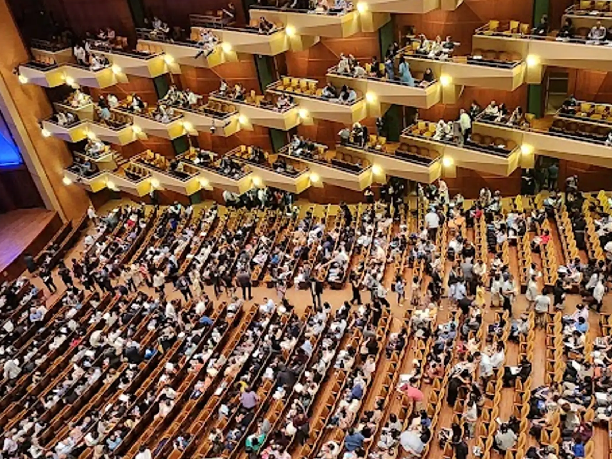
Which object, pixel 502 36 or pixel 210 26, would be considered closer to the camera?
pixel 502 36

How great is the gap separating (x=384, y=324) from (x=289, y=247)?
12.9 ft

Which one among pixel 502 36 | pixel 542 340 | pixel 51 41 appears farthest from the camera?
pixel 51 41

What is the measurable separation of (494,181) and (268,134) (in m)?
6.25

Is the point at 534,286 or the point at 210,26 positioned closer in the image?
the point at 534,286

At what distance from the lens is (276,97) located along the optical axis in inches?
590

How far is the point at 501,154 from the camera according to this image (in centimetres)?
1254

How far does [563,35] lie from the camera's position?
37.3 feet

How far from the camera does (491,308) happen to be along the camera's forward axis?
397 inches

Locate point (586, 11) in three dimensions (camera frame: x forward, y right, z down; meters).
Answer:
(11.33, 5.65, -4.36)

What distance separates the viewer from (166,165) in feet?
58.2

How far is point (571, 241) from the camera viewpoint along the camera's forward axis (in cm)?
1088

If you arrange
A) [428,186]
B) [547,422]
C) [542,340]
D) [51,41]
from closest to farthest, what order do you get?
[547,422] < [542,340] < [428,186] < [51,41]

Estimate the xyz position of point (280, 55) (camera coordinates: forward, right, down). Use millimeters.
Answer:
(15361, -588, -4541)

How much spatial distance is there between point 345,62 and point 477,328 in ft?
24.0

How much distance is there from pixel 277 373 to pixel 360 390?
4.67 feet

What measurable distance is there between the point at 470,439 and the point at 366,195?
851 centimetres

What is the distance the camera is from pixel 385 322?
10427mm

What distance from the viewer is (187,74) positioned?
54.4ft

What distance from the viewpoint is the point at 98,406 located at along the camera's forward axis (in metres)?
10.1

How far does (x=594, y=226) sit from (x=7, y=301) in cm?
1274

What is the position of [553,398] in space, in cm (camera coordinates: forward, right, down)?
(769, 333, 224)

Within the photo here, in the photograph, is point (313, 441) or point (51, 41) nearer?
point (313, 441)
